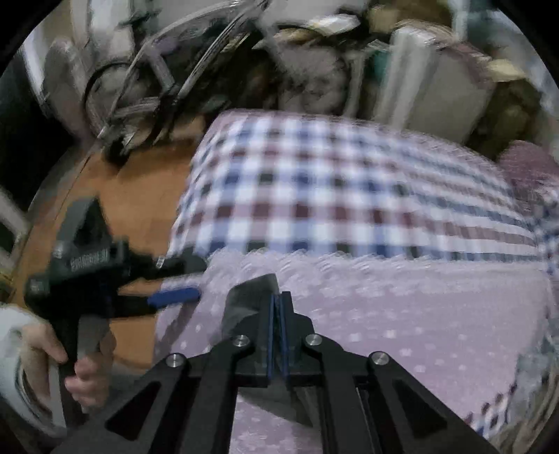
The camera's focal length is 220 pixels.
How far do you reckon point x=286, y=141 is from point x=320, y=147, in mm? Answer in a sentence.
Measured point to point, point x=286, y=141 and point x=320, y=147 are 58 millimetres apart.

How far do you reckon point x=425, y=251 is from point x=287, y=218, in mm? Answer in a sentence.
Measured point to point, point x=425, y=251 and point x=287, y=218 are 205 millimetres apart.

How far do you reckon point x=411, y=95 is from point x=356, y=109, in mm? Answer in a sentence.
Measured point to point, point x=411, y=95 and point x=356, y=109 are 409 millimetres apart.

Distance of point x=320, y=147 from the lens, in mm? Answer in a sentence.
The z-distance from the camera to point x=320, y=147 is 331 millimetres.

